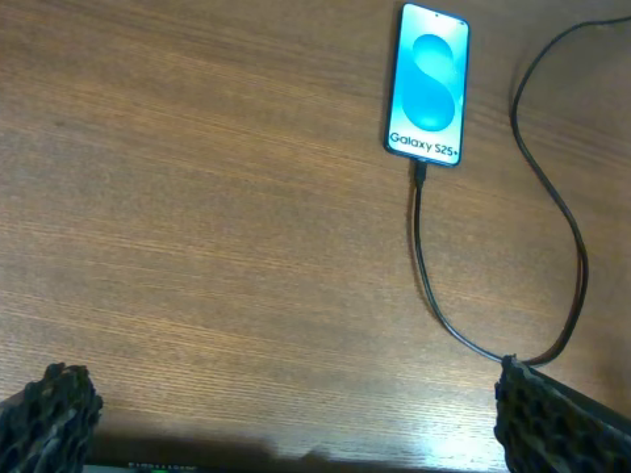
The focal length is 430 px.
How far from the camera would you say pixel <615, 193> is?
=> Maybe 465 millimetres.
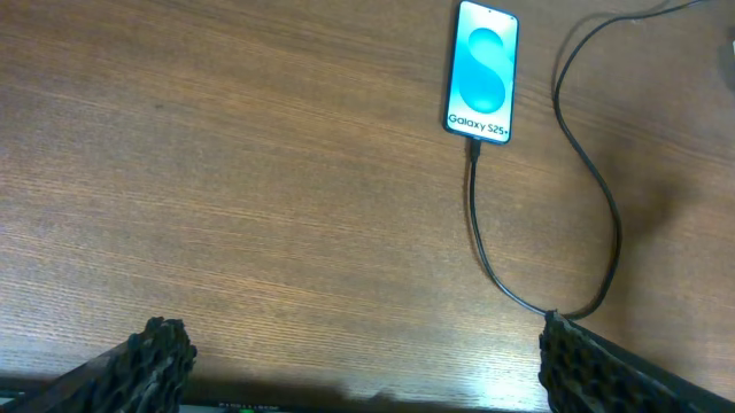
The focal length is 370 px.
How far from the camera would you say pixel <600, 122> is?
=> Maybe 443 millimetres.
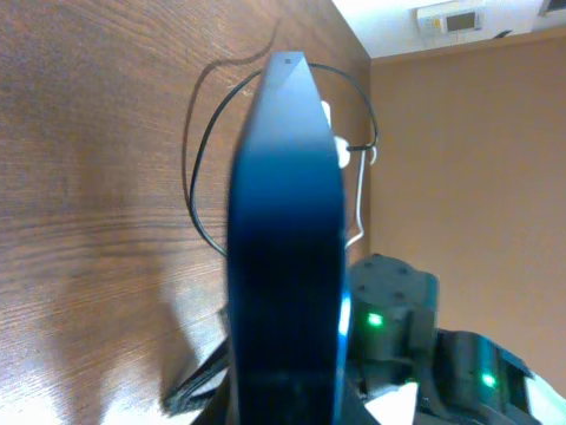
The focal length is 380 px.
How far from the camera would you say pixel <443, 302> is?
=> Maybe 935 millimetres.
